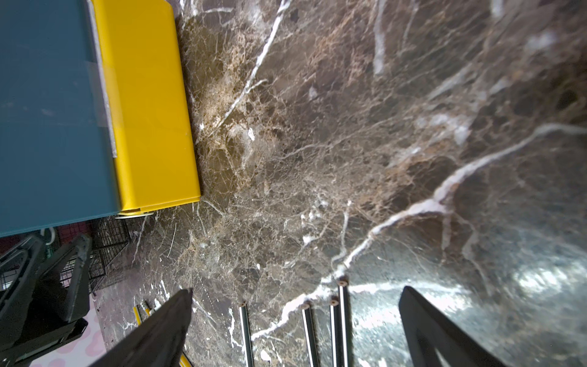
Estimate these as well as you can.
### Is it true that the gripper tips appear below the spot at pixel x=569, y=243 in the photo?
Yes.

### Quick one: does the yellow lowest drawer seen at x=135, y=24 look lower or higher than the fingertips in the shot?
Higher.

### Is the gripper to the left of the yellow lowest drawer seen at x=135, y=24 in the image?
No.

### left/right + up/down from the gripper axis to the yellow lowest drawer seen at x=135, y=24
Left 5.9 in / up 5.0 in.

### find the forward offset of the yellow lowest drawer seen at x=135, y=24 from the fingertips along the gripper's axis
~6.8 in.

